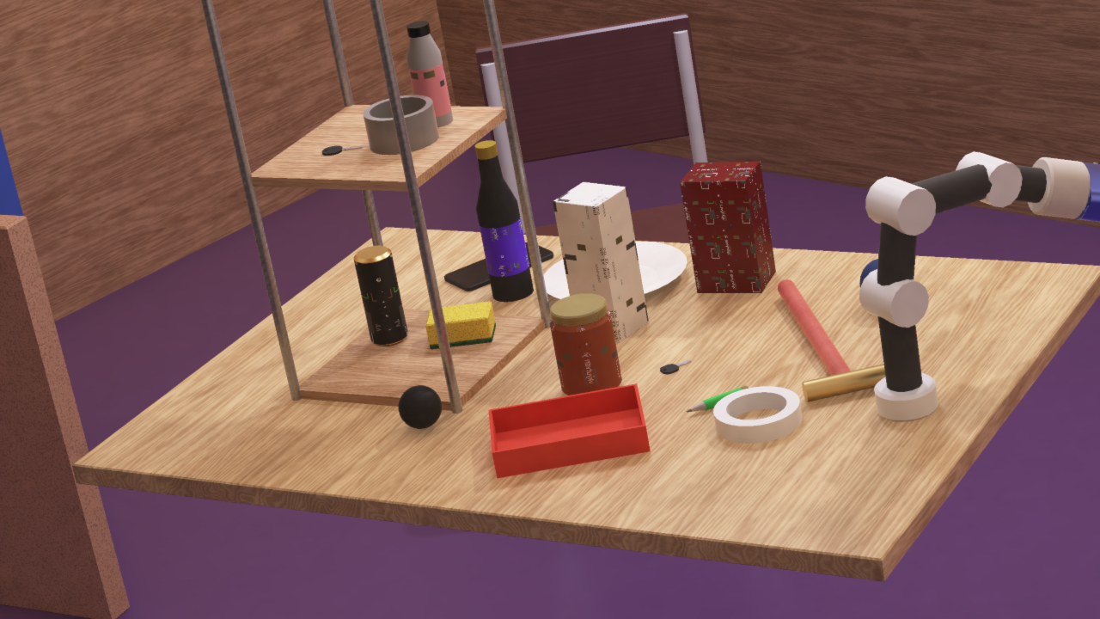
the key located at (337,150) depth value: 11.3 ft
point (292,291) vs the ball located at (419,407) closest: The ball located at (419,407)
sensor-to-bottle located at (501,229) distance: 12.1 ft
